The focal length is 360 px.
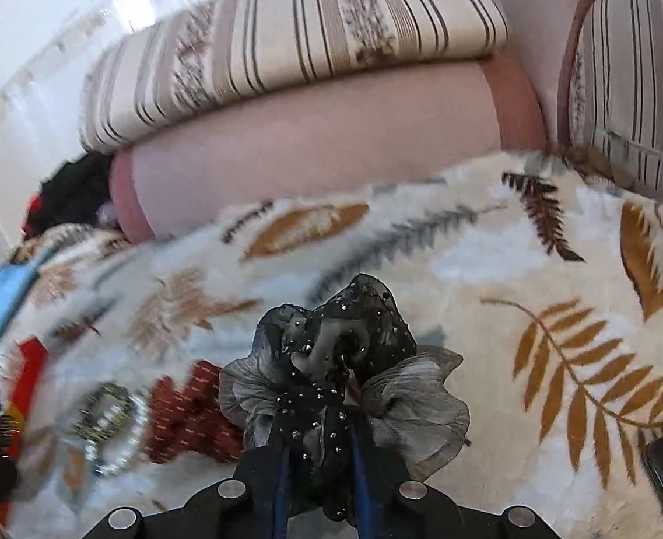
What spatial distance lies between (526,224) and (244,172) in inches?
16.69

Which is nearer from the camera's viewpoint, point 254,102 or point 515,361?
point 515,361

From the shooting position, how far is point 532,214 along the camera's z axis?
0.342m

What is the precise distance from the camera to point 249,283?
0.347 meters

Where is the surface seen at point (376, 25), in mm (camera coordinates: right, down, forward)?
(67, -357, 428)

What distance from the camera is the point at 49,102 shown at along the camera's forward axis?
28.43 inches

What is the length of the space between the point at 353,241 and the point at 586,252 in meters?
0.238

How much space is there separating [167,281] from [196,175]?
9.40 inches

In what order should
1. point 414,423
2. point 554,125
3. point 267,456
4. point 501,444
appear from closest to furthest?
1. point 267,456
2. point 414,423
3. point 501,444
4. point 554,125

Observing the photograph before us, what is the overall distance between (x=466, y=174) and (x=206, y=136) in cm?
41.0

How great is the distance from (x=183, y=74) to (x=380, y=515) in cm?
60.0

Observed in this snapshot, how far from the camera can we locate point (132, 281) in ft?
1.443

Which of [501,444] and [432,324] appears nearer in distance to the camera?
[501,444]

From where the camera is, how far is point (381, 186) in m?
0.508

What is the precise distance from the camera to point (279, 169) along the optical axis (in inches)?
21.81

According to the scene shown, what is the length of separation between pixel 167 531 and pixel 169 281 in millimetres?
389

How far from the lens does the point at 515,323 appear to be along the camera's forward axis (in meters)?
0.224

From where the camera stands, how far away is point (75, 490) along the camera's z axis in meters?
0.178

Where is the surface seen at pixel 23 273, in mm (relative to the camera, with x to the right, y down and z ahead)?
(-648, -25, 552)

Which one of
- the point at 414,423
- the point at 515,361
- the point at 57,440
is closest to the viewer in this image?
the point at 414,423

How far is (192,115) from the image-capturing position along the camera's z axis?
1.753 feet

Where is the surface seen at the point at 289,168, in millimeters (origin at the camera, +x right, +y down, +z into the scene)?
(-65, -162, 552)

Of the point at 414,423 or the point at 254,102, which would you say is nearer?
the point at 414,423
